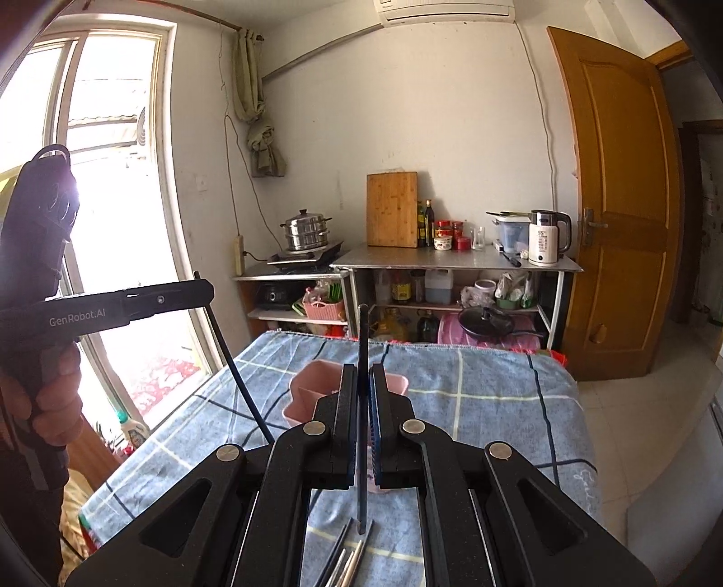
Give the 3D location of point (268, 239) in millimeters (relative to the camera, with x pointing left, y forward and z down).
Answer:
(611, 1772, -432)

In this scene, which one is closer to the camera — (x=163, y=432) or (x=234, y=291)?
(x=163, y=432)

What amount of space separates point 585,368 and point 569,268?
0.698 m

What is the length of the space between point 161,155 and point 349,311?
1.329 metres

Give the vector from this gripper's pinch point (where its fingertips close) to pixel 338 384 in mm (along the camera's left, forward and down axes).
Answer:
(31, 255, 78)

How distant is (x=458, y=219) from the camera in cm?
146.9

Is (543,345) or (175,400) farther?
(175,400)

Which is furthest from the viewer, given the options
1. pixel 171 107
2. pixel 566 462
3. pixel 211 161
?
pixel 211 161

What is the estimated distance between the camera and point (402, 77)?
1.222 metres

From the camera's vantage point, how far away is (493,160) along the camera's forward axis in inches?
50.02

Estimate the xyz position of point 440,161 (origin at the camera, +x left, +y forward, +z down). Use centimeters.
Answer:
(-45.9, 137.7, -80.0)

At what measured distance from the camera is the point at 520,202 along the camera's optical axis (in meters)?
1.302

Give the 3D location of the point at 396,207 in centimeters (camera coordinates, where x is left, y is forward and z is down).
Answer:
(-21.1, 151.2, -54.8)

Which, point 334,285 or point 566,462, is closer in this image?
point 566,462

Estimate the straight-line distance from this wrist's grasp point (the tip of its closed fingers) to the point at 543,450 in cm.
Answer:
37.4

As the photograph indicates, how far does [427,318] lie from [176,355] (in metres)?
2.071

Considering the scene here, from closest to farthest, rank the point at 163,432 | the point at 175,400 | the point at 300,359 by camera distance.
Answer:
1. the point at 163,432
2. the point at 300,359
3. the point at 175,400

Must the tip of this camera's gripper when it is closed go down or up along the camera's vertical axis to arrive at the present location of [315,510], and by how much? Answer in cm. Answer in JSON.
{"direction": "down", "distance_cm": 23.6}

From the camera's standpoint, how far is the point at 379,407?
0.088m

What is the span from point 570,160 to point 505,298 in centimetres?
93.5

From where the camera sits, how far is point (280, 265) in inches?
56.94

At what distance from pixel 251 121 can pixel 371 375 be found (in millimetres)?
1948

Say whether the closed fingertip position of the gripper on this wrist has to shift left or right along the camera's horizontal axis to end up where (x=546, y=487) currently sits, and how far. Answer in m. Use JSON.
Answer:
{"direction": "right", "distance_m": 0.047}

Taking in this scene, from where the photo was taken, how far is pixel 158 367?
73.49 inches

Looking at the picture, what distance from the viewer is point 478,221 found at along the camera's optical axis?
1.432 metres

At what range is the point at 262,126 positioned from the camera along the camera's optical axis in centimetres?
147.4

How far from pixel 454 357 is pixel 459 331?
877 millimetres
